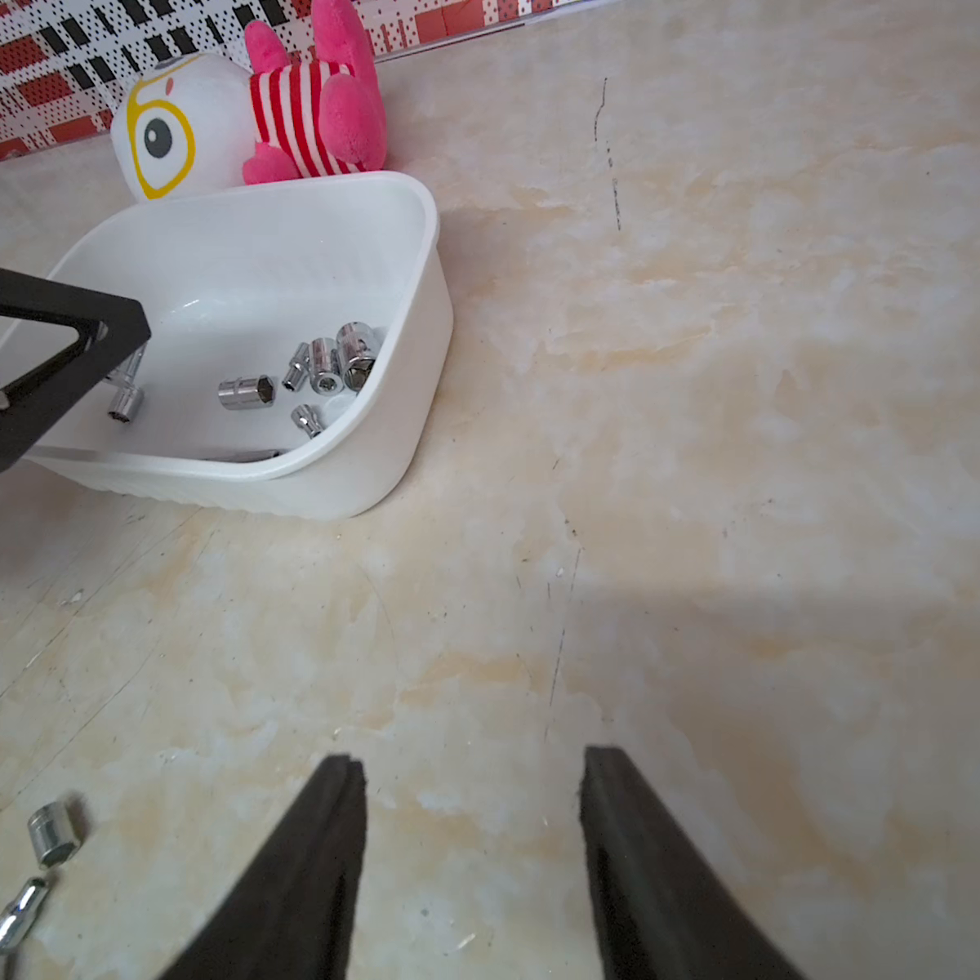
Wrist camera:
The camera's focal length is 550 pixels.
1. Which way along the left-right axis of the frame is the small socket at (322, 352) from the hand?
left
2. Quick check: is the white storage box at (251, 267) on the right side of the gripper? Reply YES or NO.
NO
